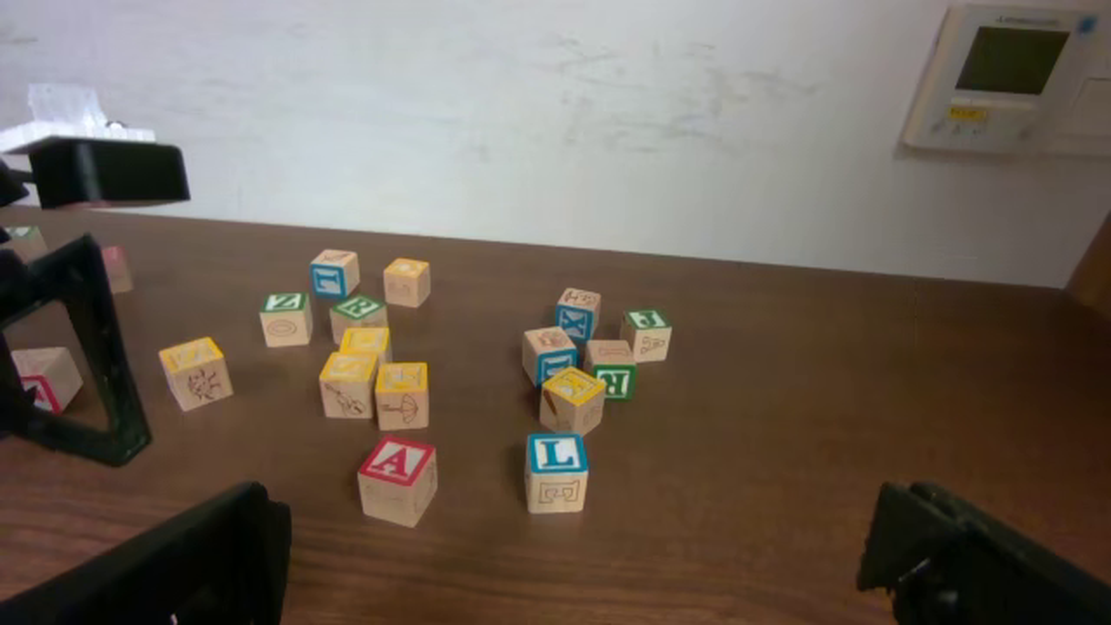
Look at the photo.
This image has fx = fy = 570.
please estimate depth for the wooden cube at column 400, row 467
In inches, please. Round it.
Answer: Approx. 11 in.
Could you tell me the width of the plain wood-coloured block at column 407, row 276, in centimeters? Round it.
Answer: Approx. 4 cm.
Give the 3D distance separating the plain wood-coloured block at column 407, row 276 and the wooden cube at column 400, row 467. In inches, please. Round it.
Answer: Approx. 9 in.
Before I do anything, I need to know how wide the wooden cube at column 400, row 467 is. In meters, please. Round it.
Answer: Approx. 0.04 m.
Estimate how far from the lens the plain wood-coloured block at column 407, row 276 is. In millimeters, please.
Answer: Approx. 479 mm.
